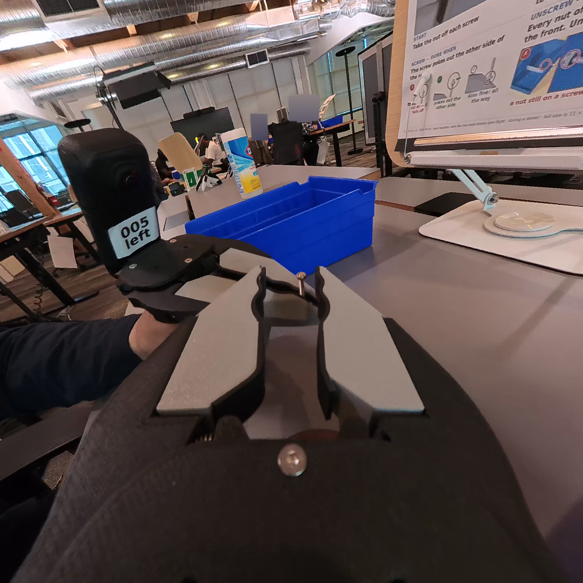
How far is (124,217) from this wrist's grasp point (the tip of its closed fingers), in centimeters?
12.2

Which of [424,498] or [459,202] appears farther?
[459,202]

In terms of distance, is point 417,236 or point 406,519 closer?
point 406,519

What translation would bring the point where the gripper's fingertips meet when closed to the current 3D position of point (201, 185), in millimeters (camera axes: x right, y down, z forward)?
(-537, -622, 1311)

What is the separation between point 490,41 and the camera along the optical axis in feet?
0.776

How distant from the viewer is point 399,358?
77mm

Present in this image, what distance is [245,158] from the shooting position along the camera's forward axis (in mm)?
839

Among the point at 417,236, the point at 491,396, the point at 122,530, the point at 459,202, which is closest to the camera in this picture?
the point at 122,530

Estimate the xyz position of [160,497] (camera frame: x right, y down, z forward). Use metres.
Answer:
(-0.024, 0.037, 0.044)

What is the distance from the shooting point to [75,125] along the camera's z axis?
13.057ft

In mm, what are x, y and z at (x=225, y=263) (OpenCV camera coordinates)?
(-50, -21, 185)

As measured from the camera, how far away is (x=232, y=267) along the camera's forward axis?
18.2cm

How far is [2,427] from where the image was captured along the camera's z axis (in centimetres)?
141.8

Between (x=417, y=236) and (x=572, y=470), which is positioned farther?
(x=417, y=236)

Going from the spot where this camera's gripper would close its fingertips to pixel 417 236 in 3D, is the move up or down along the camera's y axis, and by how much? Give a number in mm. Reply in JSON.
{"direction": "up", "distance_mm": 75}

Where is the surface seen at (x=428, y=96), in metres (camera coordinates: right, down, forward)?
(0.172, -0.244, 0.307)

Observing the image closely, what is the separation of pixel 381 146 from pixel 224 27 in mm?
5997

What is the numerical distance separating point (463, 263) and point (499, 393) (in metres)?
0.189

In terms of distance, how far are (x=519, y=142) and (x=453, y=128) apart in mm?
79

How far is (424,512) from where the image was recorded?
0.043 metres

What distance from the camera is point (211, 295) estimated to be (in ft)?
0.518

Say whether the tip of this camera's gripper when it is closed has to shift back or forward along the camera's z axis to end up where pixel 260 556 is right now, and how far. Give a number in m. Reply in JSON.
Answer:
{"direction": "back", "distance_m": 0.114}

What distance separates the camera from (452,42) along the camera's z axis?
0.877ft

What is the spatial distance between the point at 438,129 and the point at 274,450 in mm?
394

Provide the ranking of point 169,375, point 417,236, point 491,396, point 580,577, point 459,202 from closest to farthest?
point 169,375 → point 580,577 → point 491,396 → point 417,236 → point 459,202

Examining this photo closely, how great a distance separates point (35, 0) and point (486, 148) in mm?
4760

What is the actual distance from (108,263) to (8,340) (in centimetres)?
23.4
